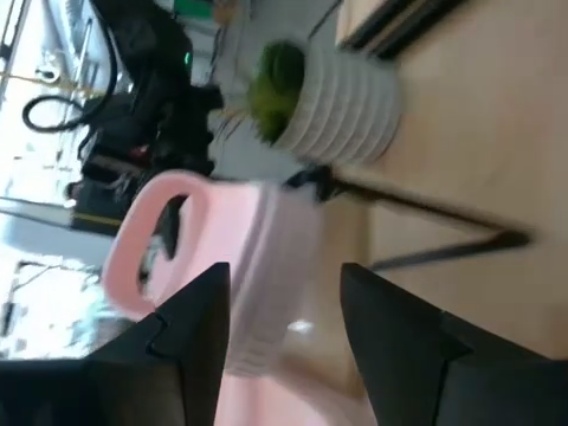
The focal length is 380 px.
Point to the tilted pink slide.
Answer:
(236,219)

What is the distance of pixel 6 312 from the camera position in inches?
112.93

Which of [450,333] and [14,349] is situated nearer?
[450,333]

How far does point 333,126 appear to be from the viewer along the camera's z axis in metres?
0.43

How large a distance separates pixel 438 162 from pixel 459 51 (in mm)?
113

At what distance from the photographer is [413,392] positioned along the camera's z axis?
0.07 meters

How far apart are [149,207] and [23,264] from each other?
3422 millimetres

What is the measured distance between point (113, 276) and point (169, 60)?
0.710ft

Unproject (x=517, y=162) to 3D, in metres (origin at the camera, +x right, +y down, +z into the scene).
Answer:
(0.179, -0.039, 0.309)

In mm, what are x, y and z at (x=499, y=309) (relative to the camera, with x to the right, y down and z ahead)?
(160, 72, 296)

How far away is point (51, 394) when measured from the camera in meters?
0.03

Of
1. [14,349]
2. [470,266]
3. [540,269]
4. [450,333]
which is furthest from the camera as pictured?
[14,349]

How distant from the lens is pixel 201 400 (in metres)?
0.07

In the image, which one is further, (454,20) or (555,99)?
(454,20)

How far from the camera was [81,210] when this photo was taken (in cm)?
258.3

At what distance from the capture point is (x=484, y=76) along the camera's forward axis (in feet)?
1.17

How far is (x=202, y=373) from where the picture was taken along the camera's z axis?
0.07m

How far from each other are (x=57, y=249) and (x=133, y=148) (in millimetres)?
3241
